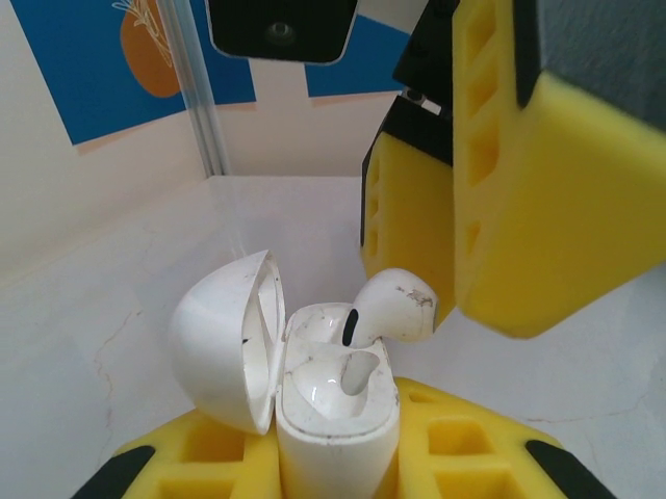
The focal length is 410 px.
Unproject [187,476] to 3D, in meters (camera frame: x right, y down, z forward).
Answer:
(-0.020, 0.031, 0.055)

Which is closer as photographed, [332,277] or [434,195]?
[434,195]

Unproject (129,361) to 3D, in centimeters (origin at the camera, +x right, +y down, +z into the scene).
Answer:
(-17.3, 9.6, 34.3)

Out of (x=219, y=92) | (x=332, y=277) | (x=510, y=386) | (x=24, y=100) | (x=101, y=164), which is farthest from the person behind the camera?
(x=219, y=92)

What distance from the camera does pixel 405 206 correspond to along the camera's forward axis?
0.408 ft

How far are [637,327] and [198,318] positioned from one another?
345mm

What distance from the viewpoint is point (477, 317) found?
0.224 ft

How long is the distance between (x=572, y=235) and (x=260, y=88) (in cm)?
77.3

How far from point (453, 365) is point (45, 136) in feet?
1.968

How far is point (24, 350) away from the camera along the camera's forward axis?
1.227 ft

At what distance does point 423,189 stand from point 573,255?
0.072 meters

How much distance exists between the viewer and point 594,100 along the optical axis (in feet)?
0.168

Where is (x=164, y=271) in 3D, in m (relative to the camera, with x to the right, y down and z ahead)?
(-0.199, 0.029, 0.479)

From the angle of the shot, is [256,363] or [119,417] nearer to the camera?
[256,363]

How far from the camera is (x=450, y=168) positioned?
0.132 meters

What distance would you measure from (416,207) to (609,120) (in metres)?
0.075

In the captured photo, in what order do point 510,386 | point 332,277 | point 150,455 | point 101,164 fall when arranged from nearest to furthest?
1. point 150,455
2. point 510,386
3. point 332,277
4. point 101,164

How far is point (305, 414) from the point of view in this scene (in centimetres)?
6.3

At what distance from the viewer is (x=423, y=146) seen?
131mm

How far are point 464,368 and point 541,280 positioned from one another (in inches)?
9.76

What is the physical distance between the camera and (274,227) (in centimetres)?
55.2

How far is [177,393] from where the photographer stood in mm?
302

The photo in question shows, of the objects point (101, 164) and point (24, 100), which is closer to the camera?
point (24, 100)
